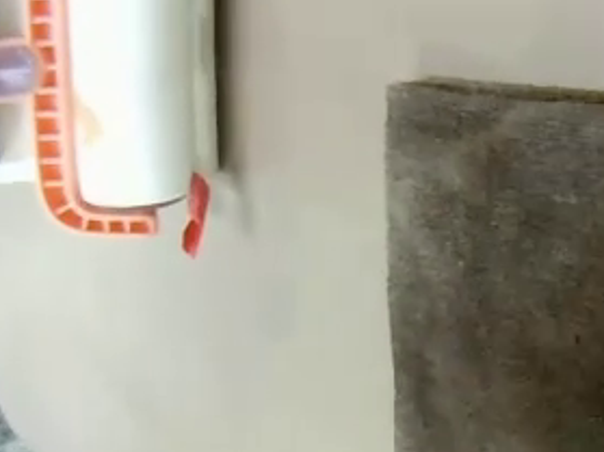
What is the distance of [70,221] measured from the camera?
30.8 cm

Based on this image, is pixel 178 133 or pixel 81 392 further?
pixel 81 392

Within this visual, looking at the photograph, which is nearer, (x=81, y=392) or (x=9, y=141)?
(x=9, y=141)

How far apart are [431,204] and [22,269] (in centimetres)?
43.7

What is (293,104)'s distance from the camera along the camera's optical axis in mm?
279

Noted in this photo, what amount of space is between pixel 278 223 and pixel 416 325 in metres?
0.09

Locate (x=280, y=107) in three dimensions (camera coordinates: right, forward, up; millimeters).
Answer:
(-8, 285, 43)

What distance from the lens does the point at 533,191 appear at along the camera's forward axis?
0.19 meters

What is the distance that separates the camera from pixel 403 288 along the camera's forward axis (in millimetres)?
235

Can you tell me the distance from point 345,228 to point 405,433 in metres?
0.07

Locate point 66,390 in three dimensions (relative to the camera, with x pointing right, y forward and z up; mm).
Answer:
(-177, 561, -116)

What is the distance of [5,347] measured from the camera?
67.4 centimetres

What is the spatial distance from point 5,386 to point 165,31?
537mm

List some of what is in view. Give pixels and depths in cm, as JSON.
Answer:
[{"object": "roller", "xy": [128, 61], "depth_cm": 27.6}]

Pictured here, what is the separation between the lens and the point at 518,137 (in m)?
0.19

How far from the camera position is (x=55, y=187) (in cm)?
30.2

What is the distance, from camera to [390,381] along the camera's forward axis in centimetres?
26.8
